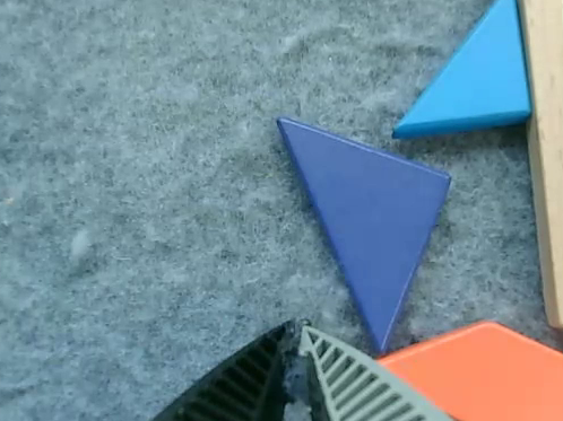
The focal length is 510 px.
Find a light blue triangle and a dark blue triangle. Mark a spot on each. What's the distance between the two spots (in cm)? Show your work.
Light blue triangle: pixel (478, 81), depth ≈ 12.7 cm
Dark blue triangle: pixel (371, 222), depth ≈ 12.6 cm
Offset across the image ≈ 4.4 cm
Depth offset = 12.7 - 12.6 = 0.1 cm
Straight-line distance = sqrt(offset across the image^2 + depth offset^2) = sqrt(4.4^2 + 0.1^2) = 4.4 cm
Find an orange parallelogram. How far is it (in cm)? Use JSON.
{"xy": [519, 384], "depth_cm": 12.0}
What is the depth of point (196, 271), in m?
0.139
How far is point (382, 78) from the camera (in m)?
0.138
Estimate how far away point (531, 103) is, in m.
0.127
